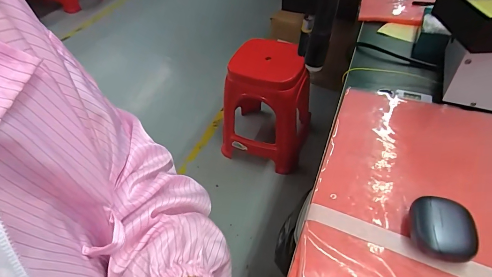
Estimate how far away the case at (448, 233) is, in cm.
26.6
